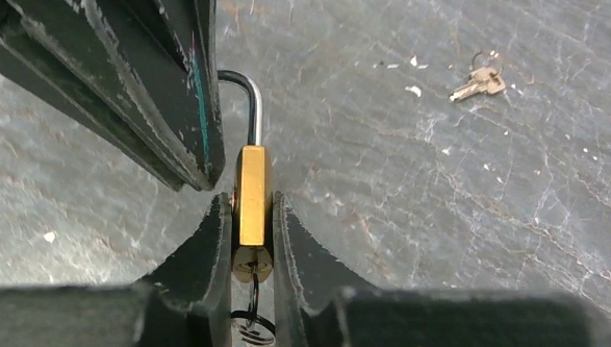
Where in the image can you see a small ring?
[253, 327]

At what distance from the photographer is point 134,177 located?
0.754 ft

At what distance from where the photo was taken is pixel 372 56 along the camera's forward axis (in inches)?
12.02

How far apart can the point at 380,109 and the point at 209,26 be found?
0.167 meters

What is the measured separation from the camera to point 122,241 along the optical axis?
0.214 metres

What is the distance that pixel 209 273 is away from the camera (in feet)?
0.269

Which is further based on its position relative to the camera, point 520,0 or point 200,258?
point 520,0

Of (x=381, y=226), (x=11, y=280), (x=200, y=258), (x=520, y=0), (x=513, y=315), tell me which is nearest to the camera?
(x=513, y=315)

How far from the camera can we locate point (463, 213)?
26.8 cm

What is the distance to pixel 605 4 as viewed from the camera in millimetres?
389

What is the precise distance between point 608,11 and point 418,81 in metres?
0.203

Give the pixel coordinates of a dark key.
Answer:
(252, 288)

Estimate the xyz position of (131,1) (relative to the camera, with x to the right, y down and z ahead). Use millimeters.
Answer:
(-46, -45, 112)

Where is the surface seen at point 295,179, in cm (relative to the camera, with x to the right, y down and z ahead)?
(-0.6, 0.3, 25.2)

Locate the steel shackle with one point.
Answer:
(246, 100)

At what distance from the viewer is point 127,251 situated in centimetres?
21.3

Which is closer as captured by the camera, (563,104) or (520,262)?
(520,262)

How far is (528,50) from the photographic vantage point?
0.342 meters

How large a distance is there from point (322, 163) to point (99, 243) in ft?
0.414

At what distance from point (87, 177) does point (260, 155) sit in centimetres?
13.6
